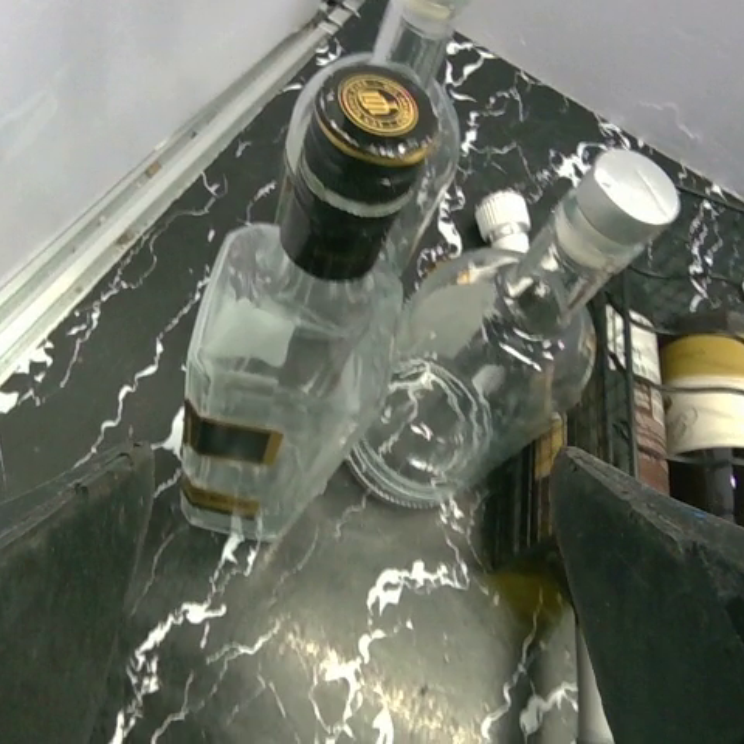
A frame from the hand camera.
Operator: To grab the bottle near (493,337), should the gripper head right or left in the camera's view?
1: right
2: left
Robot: 1
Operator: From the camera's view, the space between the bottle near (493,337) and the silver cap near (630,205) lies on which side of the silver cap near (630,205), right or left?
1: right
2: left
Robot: 2
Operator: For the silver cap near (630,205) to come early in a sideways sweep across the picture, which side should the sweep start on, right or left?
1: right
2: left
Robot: 1
